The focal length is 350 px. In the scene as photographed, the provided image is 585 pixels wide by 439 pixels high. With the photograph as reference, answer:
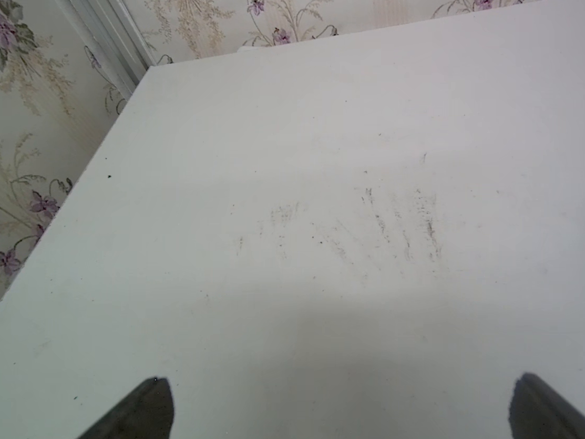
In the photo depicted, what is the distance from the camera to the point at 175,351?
0.220 meters

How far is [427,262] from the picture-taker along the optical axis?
0.197m

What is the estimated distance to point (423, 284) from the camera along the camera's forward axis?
0.191 metres

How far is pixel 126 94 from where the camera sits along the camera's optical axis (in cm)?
47.0

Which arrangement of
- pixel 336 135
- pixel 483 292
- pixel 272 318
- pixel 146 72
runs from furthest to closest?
pixel 146 72, pixel 336 135, pixel 272 318, pixel 483 292

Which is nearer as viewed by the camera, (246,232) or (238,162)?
(246,232)

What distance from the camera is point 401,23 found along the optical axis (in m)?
0.395

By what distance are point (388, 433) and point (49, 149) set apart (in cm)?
38.3

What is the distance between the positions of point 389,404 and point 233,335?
3.63 inches

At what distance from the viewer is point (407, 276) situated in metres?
0.197

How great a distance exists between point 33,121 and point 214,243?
0.237 m

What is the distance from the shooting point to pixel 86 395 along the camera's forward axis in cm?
22.5

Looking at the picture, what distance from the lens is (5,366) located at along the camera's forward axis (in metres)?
0.255

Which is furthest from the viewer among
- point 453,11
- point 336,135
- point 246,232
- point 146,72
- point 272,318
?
point 146,72

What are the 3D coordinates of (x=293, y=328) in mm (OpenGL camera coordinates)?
(2, -56, -202)

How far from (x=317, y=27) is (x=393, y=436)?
40.1cm

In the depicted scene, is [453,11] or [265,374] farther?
[453,11]

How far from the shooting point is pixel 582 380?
5.61 inches

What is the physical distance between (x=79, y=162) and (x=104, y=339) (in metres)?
0.233

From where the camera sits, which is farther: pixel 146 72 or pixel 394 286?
pixel 146 72

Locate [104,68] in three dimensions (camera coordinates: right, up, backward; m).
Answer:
(-0.217, 0.169, -0.442)

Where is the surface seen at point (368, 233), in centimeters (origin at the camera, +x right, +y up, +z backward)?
(5.0, -0.8, -22.2)

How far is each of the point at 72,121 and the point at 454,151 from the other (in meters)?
0.384
